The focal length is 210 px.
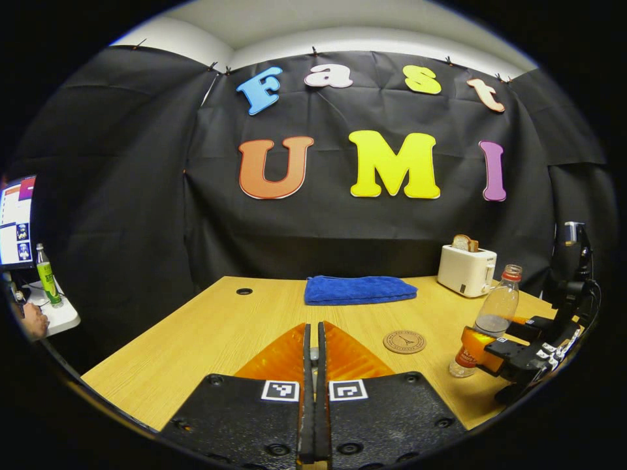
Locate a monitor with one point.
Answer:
(16, 222)

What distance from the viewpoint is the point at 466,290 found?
0.488 meters

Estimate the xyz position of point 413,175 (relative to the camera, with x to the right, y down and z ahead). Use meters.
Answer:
(0.366, -0.248, 0.678)

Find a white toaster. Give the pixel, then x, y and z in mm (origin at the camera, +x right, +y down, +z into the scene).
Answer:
(466, 269), at (463, 117, 503)

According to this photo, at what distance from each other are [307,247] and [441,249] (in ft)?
1.603

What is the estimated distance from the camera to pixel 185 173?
2.519 feet

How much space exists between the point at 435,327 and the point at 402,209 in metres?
0.469

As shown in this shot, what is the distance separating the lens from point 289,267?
76.6 cm

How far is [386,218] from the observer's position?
2.309ft

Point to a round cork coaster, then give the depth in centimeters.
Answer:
[404,341], 33.9 centimeters

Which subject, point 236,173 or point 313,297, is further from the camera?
point 236,173

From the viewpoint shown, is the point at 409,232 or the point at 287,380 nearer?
the point at 287,380

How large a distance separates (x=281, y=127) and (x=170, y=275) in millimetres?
852

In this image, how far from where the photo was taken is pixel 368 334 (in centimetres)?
38.7

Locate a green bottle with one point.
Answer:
(47, 275)

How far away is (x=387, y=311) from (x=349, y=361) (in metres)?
0.459

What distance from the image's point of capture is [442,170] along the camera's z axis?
2.136 feet

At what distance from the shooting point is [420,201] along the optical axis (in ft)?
2.224

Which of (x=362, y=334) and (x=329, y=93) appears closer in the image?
(x=362, y=334)

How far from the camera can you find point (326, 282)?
2.084 feet

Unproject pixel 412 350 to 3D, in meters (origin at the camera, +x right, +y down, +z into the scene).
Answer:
(0.187, 0.248, 0.307)

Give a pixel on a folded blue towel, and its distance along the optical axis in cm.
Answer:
[359, 289], 57.3 cm
